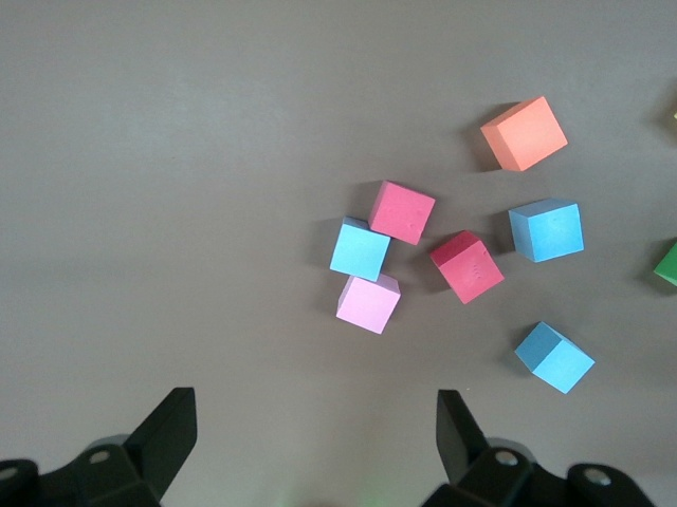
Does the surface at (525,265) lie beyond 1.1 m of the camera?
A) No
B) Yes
A) No
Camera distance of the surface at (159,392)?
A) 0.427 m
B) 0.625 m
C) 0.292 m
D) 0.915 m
B) 0.625 m
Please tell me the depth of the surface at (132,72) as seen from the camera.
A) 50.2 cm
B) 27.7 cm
A) 50.2 cm
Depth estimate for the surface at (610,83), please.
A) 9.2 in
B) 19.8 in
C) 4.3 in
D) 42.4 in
B) 19.8 in
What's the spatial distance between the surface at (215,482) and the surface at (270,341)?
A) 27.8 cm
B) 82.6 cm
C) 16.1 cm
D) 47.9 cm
A) 27.8 cm
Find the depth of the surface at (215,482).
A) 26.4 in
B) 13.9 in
A) 26.4 in
